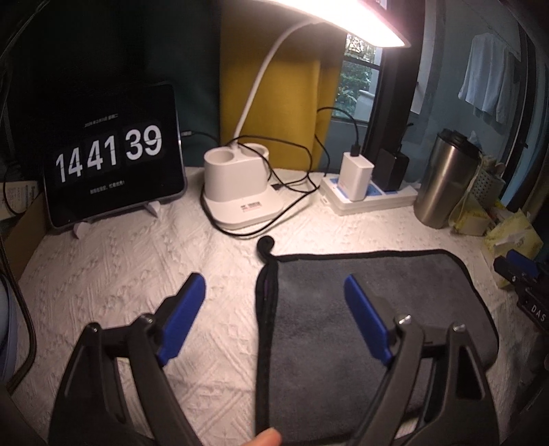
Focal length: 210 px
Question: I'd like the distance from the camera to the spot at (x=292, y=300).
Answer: It's about 0.179 metres away.

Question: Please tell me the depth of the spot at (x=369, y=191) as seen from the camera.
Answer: Maybe 0.311 metres.

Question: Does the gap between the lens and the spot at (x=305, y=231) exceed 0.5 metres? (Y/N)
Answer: N

